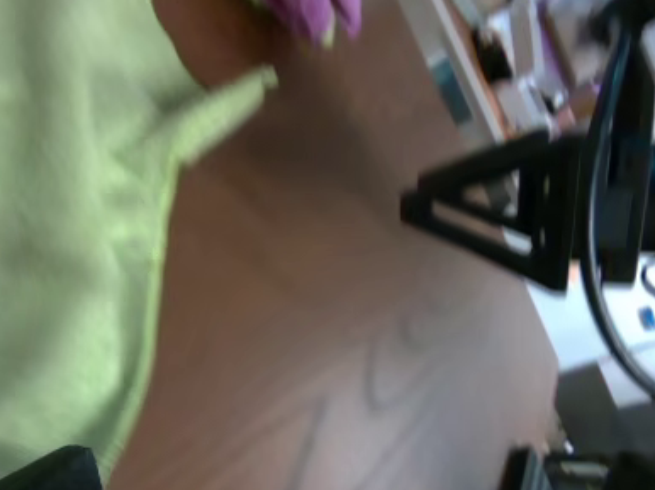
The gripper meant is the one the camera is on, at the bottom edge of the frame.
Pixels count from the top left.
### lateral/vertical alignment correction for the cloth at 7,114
Left: 138 millimetres, then up: 35 millimetres

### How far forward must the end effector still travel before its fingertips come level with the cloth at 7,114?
161 millimetres

